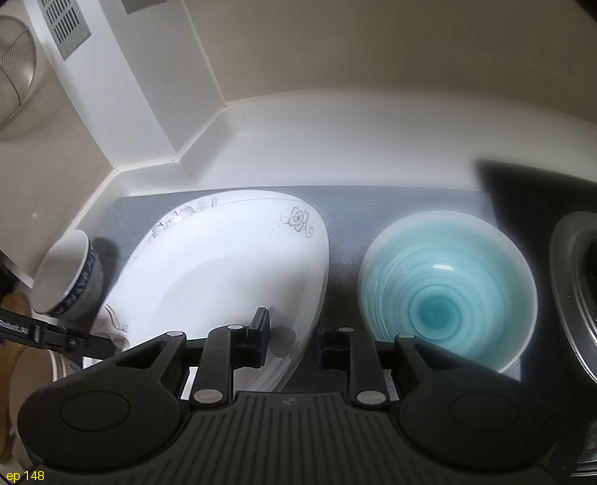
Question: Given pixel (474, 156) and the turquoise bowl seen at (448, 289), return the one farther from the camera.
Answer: Pixel (474, 156)

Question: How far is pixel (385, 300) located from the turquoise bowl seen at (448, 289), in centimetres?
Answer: Approx. 5.5 cm

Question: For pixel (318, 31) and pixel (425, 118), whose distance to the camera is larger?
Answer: Pixel (425, 118)

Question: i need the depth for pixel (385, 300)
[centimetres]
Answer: Approx. 18.0 cm

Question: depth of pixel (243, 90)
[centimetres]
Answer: Approx. 37.3 cm

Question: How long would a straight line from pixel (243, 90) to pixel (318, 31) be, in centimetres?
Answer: Approx. 15.4 cm

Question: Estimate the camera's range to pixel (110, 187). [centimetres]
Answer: Approx. 35.6 cm

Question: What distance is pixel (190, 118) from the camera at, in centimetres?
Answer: Approx. 33.6 cm

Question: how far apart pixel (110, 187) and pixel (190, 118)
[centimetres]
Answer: Approx. 16.9 cm

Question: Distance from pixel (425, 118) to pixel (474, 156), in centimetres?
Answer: Approx. 9.0 cm

